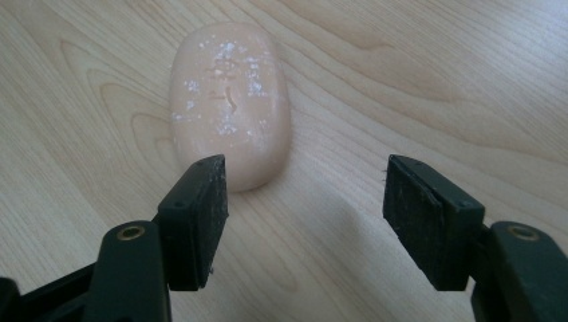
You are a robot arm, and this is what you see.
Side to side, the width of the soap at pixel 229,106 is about 54 millimeters.
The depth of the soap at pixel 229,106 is 129 millimeters.
